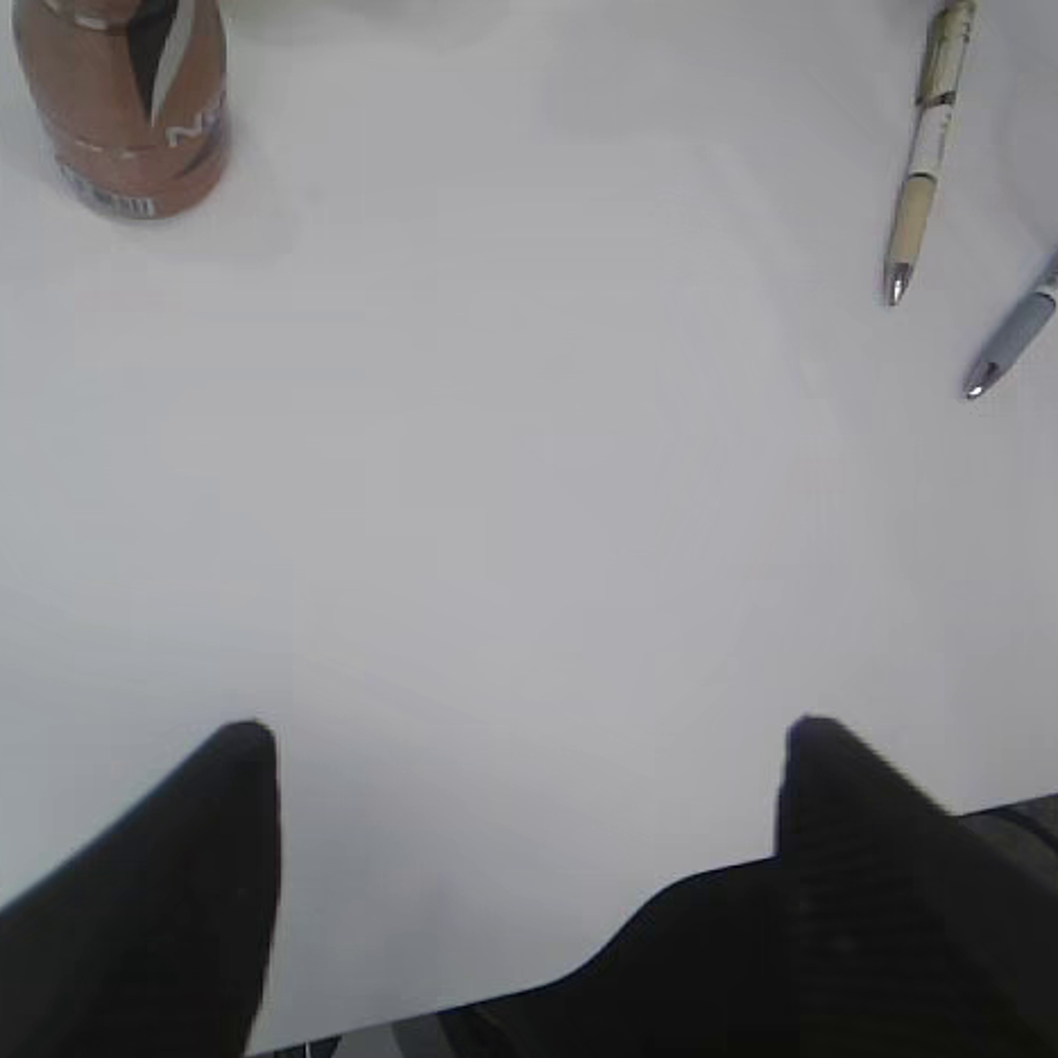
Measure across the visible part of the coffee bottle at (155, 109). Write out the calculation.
True span: about 5.2 cm
Endpoints: (37, 109), (227, 109)
Span in the image = 227 - 37 = 190 px
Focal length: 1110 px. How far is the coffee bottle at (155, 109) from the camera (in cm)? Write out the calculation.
Distance from the camera = focal length * true span / span in the image = 1110 * 5.2 / 190 = 30.4 cm
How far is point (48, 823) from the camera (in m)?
0.341
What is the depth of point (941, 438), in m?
0.443
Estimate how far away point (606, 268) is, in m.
0.419
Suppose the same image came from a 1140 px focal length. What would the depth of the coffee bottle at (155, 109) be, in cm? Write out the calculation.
Distance from the camera = focal length * true span / span in the image = 1140 * 5.2 / 190 = 31.2 cm
